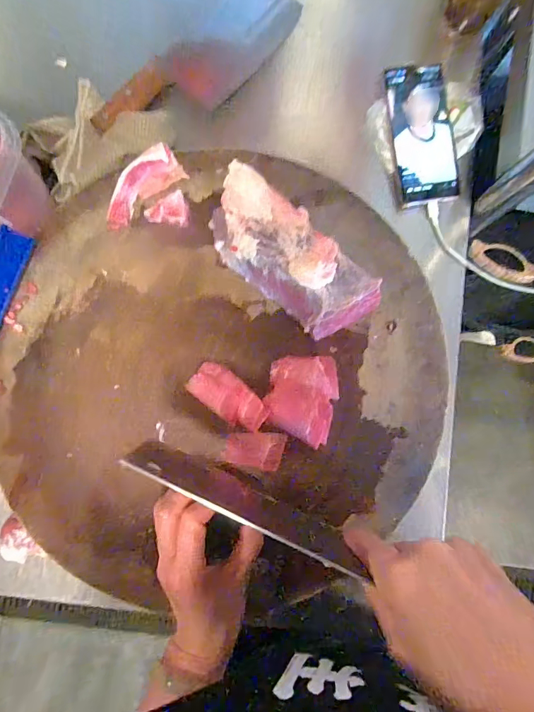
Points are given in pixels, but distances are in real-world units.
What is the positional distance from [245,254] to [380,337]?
0.153 meters

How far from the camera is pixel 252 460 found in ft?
1.224

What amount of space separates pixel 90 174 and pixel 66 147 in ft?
0.221

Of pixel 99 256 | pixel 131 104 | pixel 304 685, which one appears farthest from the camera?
pixel 131 104

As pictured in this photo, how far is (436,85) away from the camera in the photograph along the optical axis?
19.13 inches

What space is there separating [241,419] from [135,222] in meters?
0.224

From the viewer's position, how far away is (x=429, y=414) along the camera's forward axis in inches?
15.26

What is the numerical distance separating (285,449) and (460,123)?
439 mm

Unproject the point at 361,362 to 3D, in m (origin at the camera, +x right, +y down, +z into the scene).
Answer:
(0.092, 0.006, 0.398)

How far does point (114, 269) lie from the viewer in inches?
16.01

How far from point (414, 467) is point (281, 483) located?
0.126 meters

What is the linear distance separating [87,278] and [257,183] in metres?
0.192

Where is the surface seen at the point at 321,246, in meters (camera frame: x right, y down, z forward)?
(0.049, -0.099, 0.369)

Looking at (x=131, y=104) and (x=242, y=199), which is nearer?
(x=242, y=199)

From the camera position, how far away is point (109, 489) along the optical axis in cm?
38.2

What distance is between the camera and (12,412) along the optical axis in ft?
1.262

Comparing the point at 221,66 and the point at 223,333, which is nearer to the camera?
the point at 223,333

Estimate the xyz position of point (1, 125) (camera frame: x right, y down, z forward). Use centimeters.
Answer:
(-23.2, -20.1, 35.5)

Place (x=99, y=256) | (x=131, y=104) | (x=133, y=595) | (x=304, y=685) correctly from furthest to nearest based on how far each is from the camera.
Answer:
1. (x=131, y=104)
2. (x=99, y=256)
3. (x=133, y=595)
4. (x=304, y=685)

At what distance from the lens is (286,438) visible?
1.251ft

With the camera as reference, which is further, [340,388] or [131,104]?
[131,104]

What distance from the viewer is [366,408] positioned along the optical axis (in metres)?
0.391

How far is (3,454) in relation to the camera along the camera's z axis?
379mm
